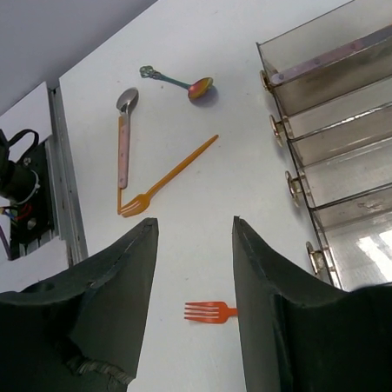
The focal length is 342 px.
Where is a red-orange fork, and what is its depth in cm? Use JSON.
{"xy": [208, 310], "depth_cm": 37.3}
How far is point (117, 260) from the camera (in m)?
0.095
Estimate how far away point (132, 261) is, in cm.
9.9
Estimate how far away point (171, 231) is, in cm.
44.7
